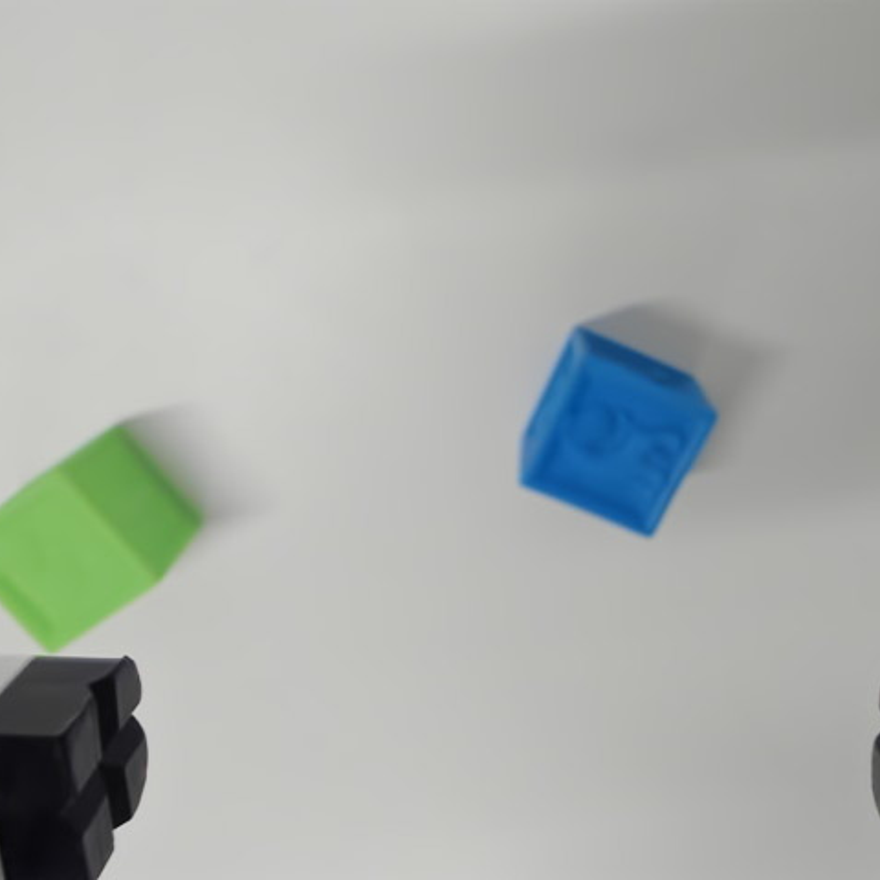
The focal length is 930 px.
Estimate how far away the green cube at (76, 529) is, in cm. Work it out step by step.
Physical size ≈ 5.5 cm
Endpoints: (37, 479), (132, 600)
Size in the image = sqrt((132 - 37)^2 + (600 - 479)^2) = 154 px
Depth = focal length * physical size / size in the image = 930 * 5.5 / 154 = 33.2 cm
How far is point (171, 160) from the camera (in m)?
0.347
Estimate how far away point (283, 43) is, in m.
0.334
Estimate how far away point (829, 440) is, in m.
0.380
